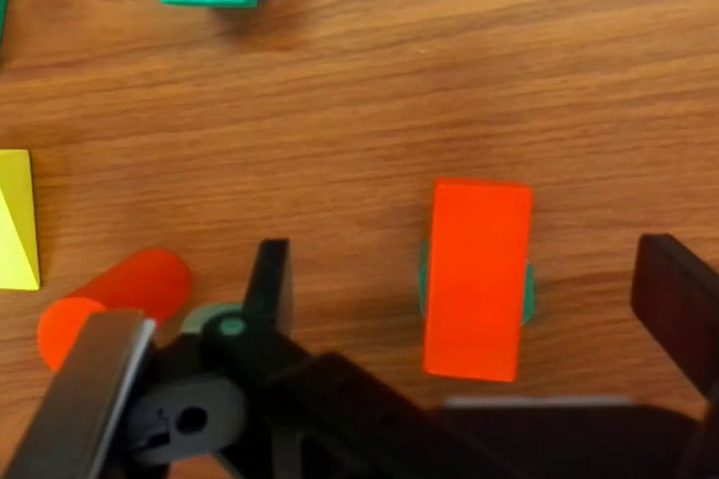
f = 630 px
Determine the length of the orange block at pixel 477,279.
about 61 millimetres
Quick check: the orange block at pixel 477,279 wider than 40 millimetres?
no
